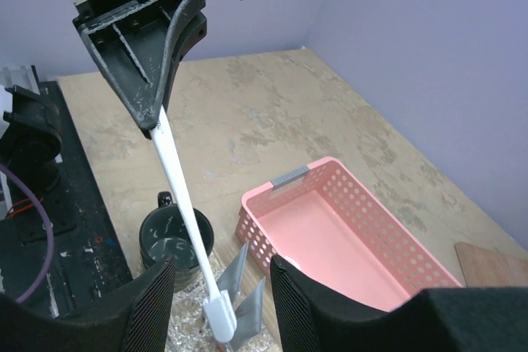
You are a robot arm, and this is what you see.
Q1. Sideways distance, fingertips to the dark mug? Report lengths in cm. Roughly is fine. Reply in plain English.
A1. Should be 9 centimeters to the left.

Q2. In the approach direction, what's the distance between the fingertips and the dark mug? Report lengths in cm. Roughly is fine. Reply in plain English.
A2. Approximately 20 centimeters.

